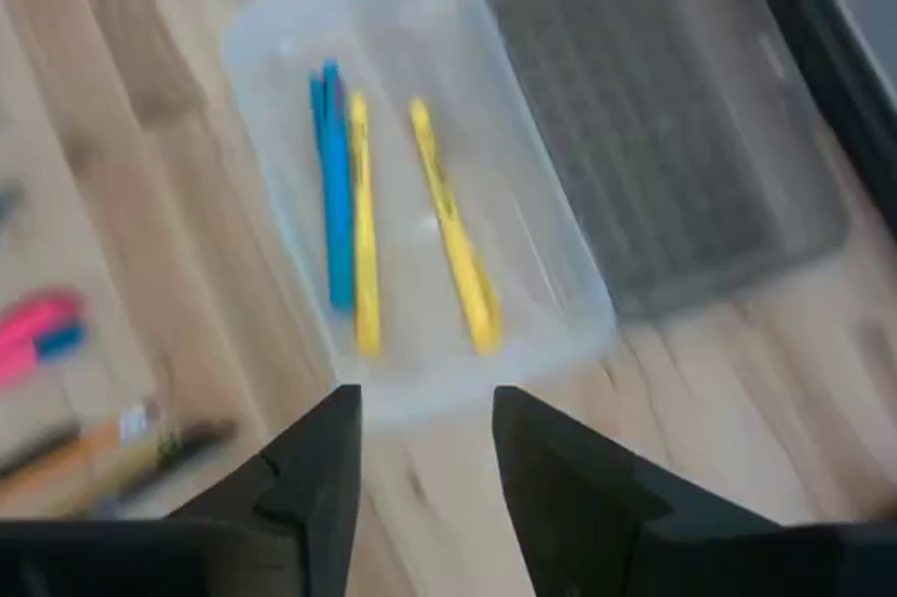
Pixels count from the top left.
<question>If a strip of tape covers one side edge of the picture far enough to hide the yellow pen at (x=475, y=291) but not the blue pen at (x=327, y=88), which edge is it on: right or left?</question>
<answer>right</answer>
<question>Ranking the objects by how close they appear to the image's bottom edge, closest first, does the yellow pen at (x=475, y=291) rank above the blue pen at (x=327, y=88)?</question>
<answer>yes</answer>
<question>In image coordinates where y increases downward, which object has the smaller y value: the yellow pen at (x=475, y=291) or the blue pen at (x=327, y=88)?</question>
<answer>the blue pen</answer>
<question>To crop this photo so the yellow pen at (x=475, y=291) is cut out but the blue pen at (x=327, y=88) stays in, which side should be trimmed: left or right?</question>
<answer>right</answer>
